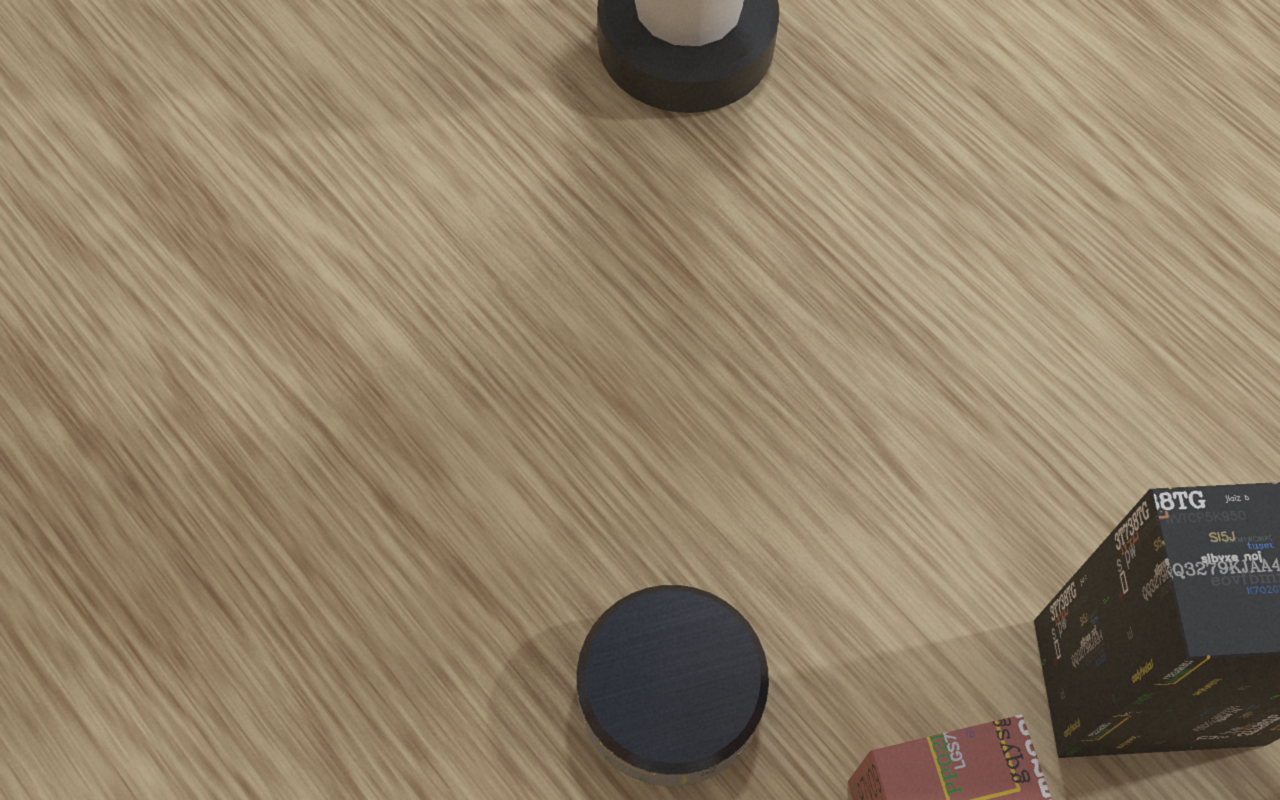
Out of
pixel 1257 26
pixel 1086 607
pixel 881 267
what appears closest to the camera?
pixel 1086 607

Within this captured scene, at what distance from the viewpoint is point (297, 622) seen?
0.695 metres

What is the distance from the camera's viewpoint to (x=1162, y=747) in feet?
2.183

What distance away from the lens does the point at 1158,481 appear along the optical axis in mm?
733

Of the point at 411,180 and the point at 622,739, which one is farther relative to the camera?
the point at 411,180

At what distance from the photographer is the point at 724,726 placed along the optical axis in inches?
25.30

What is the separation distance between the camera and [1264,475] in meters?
0.735

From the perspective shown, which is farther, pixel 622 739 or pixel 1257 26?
pixel 1257 26

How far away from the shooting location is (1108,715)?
1.984ft

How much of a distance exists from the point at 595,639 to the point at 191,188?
1.115 feet

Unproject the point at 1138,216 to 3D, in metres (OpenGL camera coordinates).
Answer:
(0.267, 0.098, -0.798)

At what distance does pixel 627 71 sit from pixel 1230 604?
0.430m

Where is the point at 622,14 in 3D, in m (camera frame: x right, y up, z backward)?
(-0.009, 0.209, -0.806)

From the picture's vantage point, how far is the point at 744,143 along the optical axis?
0.814 meters

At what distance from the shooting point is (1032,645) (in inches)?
27.42

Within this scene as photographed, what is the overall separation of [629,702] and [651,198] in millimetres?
284

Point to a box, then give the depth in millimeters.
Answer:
(1171, 628), 535 millimeters

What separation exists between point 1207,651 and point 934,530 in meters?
0.207
